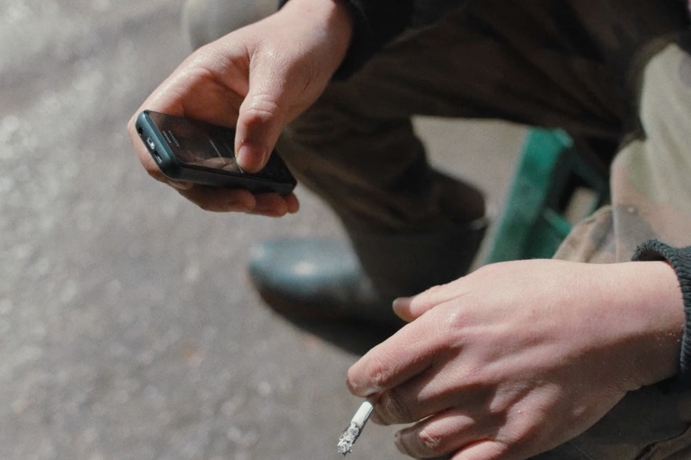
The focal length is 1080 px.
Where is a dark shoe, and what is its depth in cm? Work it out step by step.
Pixel: (356, 286)
Edges: (260, 295), (475, 253)
Apparent size = √((475 − 260)² + (295 − 253)²) = 219 px
Real size ≈ 25.0 cm
Depth = focal length × real size / apparent size = 1080 × 25.0 / 219 = 123.3 cm
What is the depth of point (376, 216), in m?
1.096
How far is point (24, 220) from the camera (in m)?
1.321
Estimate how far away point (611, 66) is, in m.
0.903
